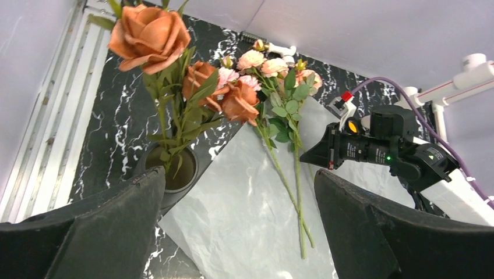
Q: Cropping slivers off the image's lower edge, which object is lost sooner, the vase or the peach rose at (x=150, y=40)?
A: the vase
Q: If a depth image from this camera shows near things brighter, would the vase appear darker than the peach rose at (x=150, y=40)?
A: yes
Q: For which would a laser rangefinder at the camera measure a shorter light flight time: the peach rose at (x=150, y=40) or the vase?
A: the peach rose
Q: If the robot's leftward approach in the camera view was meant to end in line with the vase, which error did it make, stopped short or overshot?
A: stopped short
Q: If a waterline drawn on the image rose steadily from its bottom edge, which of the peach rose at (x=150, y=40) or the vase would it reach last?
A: the peach rose
